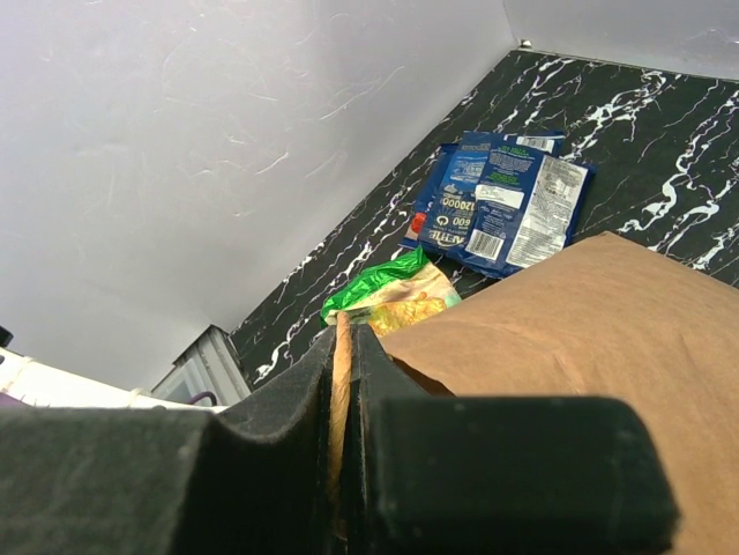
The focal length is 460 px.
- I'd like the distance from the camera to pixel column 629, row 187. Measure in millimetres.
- 535 mm
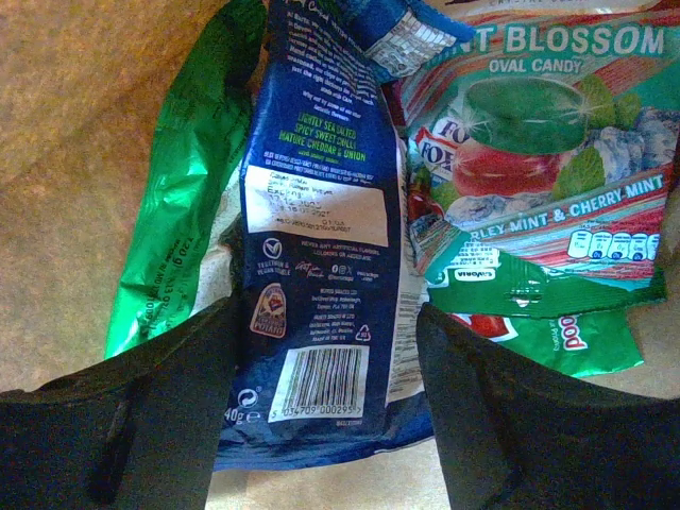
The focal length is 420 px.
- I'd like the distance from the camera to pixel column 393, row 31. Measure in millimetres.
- 159 mm
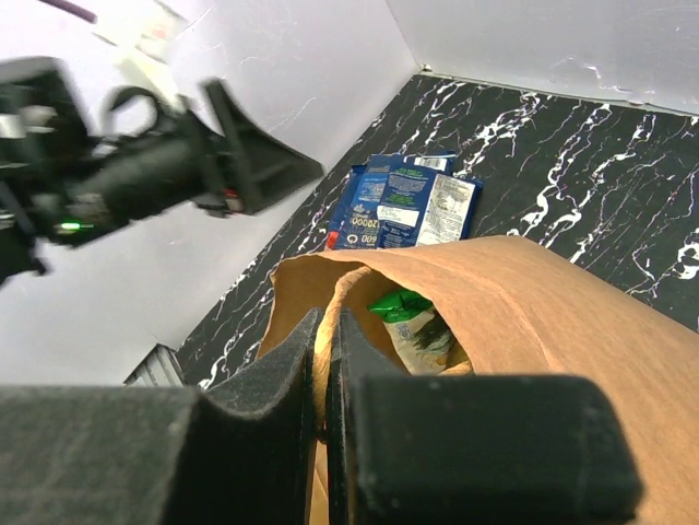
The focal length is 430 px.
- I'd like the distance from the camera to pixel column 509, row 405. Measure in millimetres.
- 33 mm
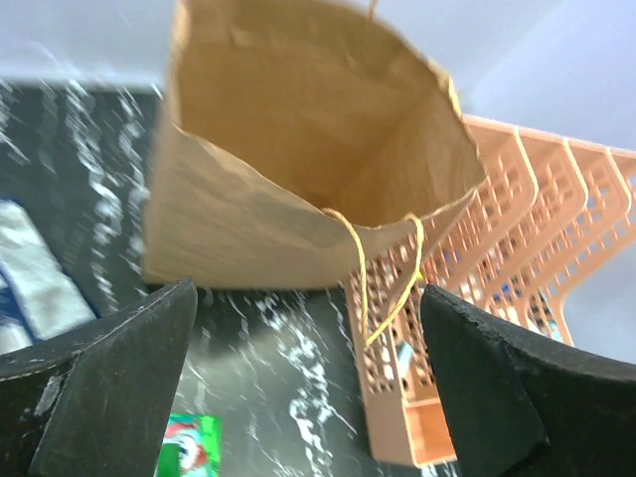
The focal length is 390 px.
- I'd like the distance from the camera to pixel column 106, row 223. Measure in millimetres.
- 478 mm
